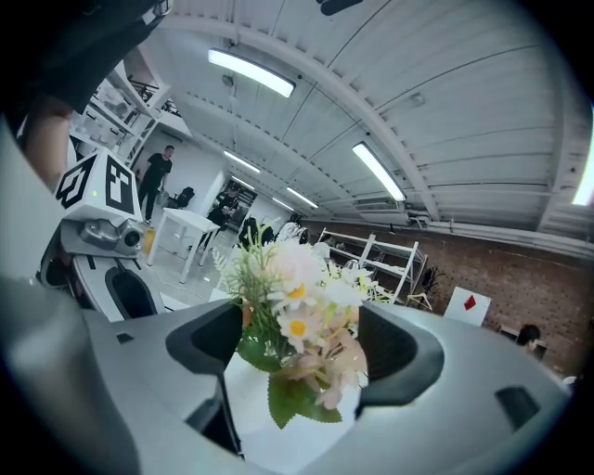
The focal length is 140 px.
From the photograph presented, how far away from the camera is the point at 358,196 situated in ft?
10.97

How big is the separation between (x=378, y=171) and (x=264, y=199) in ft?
12.85

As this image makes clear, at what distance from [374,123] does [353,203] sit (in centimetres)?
240.9

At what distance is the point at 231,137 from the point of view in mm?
3199

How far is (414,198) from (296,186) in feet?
10.77

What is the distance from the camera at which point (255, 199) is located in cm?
476.4

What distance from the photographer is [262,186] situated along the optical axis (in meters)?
4.56

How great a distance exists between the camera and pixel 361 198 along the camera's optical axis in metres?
3.22

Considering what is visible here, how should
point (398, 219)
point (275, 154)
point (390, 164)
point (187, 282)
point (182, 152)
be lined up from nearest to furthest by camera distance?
point (187, 282) < point (390, 164) < point (398, 219) < point (275, 154) < point (182, 152)

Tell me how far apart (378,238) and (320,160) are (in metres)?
2.42

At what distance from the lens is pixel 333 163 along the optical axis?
2.68 metres

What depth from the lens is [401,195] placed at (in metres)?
1.85

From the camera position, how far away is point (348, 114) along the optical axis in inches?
56.80

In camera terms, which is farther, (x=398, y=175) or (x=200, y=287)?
(x=398, y=175)

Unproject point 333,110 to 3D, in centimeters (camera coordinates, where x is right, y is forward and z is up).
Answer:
(48.2, 149.1, 166.4)

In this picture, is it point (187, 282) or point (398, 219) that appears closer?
point (187, 282)

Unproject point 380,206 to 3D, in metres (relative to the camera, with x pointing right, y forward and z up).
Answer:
(1.838, 2.799, 0.614)

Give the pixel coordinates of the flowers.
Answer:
(291, 298)
